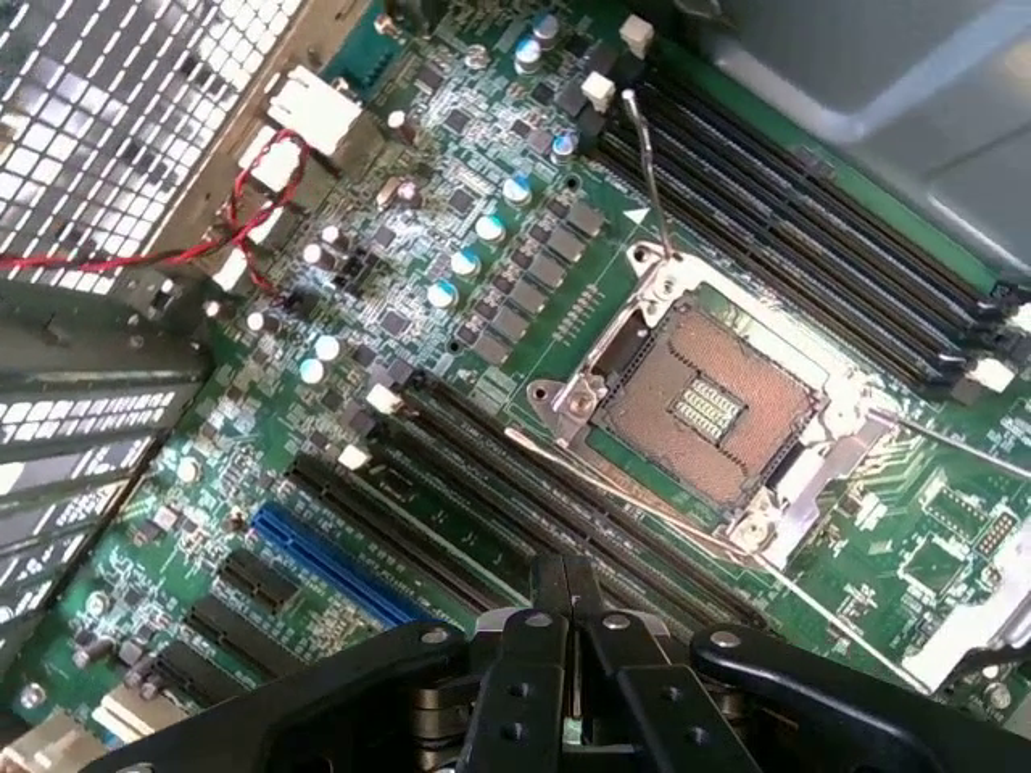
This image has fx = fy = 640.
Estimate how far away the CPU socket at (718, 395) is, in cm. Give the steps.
Physical size ≈ 7.7 cm
Edge pixels: (642, 499), (781, 310)
Size in the image = √((781 - 642)² + (499 - 310)²) = 235 px
Depth = focal length · physical size / size in the image = 640 · 7.7 / 235 = 21.0 cm
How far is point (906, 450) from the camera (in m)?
0.206
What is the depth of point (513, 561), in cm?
21.2
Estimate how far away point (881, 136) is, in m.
0.186
